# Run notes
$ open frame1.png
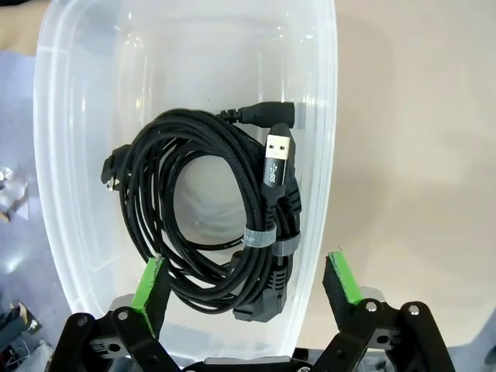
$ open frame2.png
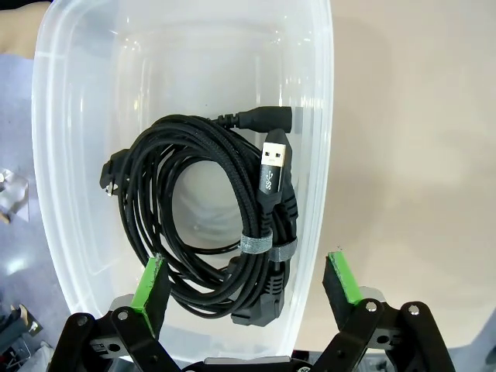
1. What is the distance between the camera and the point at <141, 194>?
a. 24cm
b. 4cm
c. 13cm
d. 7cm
a
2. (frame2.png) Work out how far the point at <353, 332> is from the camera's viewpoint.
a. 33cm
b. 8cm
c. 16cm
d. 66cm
b
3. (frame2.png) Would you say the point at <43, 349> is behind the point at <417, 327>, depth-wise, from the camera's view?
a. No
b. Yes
b
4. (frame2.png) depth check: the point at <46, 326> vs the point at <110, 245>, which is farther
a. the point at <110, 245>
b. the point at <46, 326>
b
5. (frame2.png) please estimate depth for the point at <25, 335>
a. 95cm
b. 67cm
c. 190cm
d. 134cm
c
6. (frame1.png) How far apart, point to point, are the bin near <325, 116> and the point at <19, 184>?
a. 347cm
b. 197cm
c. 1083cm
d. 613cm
b
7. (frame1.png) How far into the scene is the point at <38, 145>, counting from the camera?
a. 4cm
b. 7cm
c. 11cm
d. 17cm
d
